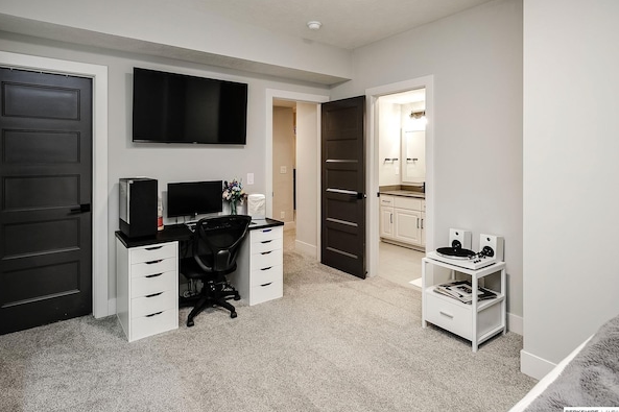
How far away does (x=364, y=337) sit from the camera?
9.32 feet

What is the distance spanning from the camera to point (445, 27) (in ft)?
11.0

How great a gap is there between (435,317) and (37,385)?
2.72 metres

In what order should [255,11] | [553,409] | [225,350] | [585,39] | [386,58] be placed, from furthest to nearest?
[386,58], [255,11], [225,350], [585,39], [553,409]

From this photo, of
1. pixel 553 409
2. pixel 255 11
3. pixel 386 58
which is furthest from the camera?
pixel 386 58

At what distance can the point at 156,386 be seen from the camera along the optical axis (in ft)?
7.27

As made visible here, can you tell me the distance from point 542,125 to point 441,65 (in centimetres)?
146

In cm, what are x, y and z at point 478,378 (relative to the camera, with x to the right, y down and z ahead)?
(104, 106, 231)

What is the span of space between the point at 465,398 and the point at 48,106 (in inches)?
141

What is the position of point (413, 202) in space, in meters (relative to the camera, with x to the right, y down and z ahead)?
(1.55, -0.05, 5.55)

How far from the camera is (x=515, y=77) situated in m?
2.89

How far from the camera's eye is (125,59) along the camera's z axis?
320cm

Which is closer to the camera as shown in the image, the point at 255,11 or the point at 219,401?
the point at 219,401

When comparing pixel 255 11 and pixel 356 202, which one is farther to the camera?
pixel 356 202

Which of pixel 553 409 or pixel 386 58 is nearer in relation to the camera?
pixel 553 409

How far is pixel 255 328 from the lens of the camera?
3.01 metres

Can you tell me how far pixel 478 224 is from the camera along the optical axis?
322 centimetres

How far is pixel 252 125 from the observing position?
4.02 meters

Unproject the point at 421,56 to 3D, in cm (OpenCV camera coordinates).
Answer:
(107, -144, 358)

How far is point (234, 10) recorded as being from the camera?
124 inches

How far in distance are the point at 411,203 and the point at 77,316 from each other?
4.39 m

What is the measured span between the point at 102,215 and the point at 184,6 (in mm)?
1890

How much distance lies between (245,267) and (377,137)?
2066mm
